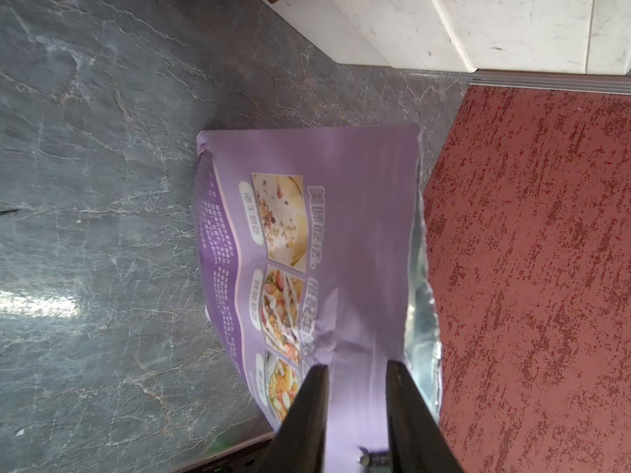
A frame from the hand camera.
[request] What forward advance puts the fingertips level with the lavender pouch in mm?
[reply] 51 millimeters.
[request] In the wrist camera image, what side-to-side and up-down translation aligns the tool tip with the lavender pouch in mm?
[reply] Left by 21 millimeters / up by 28 millimeters.
